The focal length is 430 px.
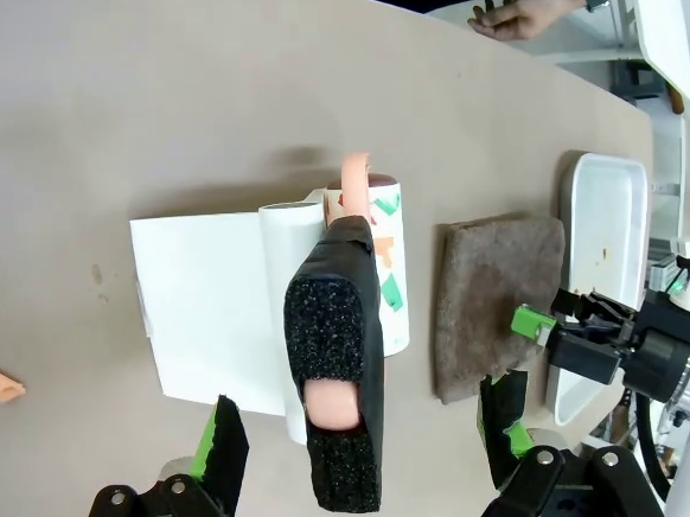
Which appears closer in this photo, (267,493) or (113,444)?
(113,444)

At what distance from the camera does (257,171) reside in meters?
0.248

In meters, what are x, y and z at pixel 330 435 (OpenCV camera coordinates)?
(-0.005, 0.051, 0.115)

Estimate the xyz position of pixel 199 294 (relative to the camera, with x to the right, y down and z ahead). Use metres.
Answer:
(-0.072, 0.017, 0.202)

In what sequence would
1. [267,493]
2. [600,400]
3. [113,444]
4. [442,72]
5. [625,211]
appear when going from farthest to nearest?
1. [600,400]
2. [625,211]
3. [442,72]
4. [267,493]
5. [113,444]

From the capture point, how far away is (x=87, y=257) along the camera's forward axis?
0.647 ft

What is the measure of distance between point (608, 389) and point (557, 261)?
1.595 ft

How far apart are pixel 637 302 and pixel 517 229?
1.659 feet

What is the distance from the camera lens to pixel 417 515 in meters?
0.391

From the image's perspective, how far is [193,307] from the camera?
0.205 metres

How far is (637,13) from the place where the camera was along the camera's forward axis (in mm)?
657

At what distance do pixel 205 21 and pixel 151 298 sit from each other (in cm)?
15.9

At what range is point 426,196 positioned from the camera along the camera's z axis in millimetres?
329

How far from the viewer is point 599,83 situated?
2760mm

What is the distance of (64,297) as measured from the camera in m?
0.192

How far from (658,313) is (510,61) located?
273 mm

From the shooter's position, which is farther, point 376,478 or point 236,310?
point 236,310

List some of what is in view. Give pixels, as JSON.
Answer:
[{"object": "lint roller", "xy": [379, 257]}]
